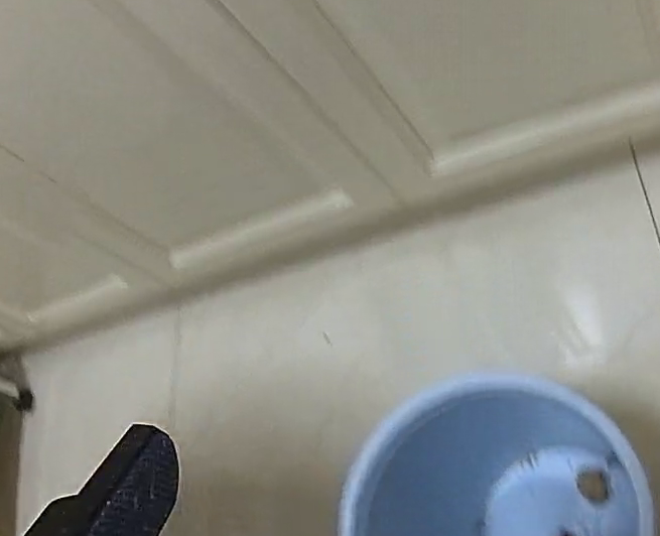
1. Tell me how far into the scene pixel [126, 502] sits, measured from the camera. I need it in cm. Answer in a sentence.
The distance between the lens and pixel [126, 502] is 9 cm.
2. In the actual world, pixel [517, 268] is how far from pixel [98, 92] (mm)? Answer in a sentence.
The distance from pixel [517, 268] to pixel [98, 92] is 540 mm.
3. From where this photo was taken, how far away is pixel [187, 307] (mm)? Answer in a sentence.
Pixel [187, 307] appears at a camera distance of 1060 mm.
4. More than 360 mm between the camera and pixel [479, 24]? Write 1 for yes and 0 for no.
1
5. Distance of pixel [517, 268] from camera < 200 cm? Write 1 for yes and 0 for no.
1
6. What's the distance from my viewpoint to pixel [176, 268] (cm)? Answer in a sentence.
In this image, the depth of pixel [176, 268] is roughly 92 cm.
